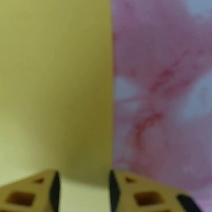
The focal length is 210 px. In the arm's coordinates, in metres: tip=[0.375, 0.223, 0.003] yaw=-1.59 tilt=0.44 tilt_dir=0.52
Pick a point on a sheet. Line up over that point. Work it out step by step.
Sheet: pixel (16, 53)
Where the gripper would land: (92, 177)
Offset right in the picture ≈ -0.035 m
Offset up in the picture ≈ 0.062 m
Picture right, in the arm's axes = (cos(yaw), sin(yaw)) = (cos(-1.59), sin(-1.59)) = (-0.019, -1.000)
Picture up, in the arm's axes = (-sin(yaw), cos(yaw)) = (1.000, -0.019)
Move = offset right * picture right + offset up * picture up = -0.035 * (-0.019, -1.000) + 0.062 * (1.000, -0.019) = (0.063, 0.034) m
New position = tip + move = (0.375, 0.223) + (0.063, 0.034) = (0.438, 0.257) m
Distance to move = sqrt(0.063^2 + 0.034^2) = 0.072 m
Already lined up (within 0.02 m)? 0.072 >= 0.02, so no
